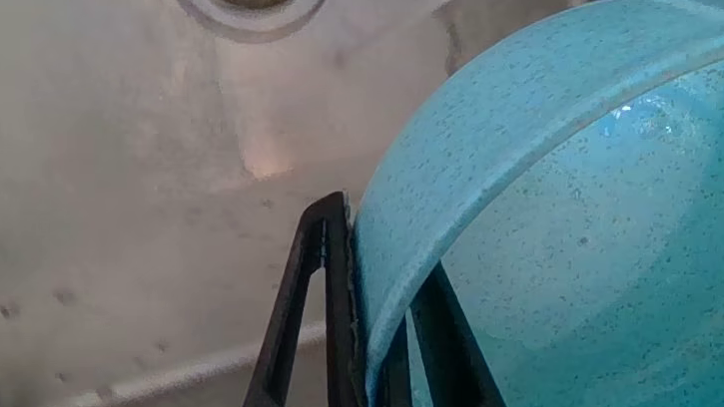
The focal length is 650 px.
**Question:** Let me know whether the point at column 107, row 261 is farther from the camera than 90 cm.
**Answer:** Nope

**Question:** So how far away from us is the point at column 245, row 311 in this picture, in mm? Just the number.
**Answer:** 433

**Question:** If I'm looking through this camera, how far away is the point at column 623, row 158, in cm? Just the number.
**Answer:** 15.1

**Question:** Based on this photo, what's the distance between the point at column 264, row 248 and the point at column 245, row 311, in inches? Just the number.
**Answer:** 1.8

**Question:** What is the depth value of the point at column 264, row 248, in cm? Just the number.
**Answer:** 43.4

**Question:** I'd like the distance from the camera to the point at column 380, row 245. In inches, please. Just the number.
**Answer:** 3.9

